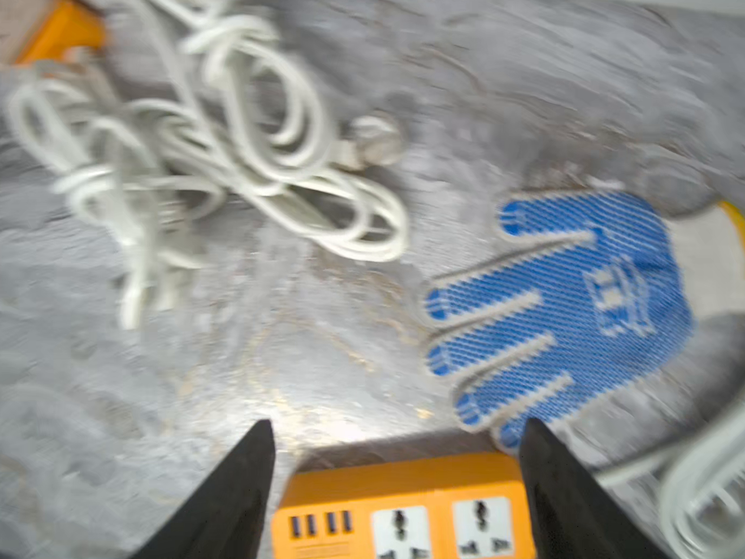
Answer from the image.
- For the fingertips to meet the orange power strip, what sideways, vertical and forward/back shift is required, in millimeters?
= 19 right, 149 down, 66 forward
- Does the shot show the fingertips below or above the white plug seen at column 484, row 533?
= above
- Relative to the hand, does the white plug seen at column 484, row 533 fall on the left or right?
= right
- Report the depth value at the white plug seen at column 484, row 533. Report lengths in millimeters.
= 222
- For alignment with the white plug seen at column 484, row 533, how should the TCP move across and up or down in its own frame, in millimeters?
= 48 right, 162 down
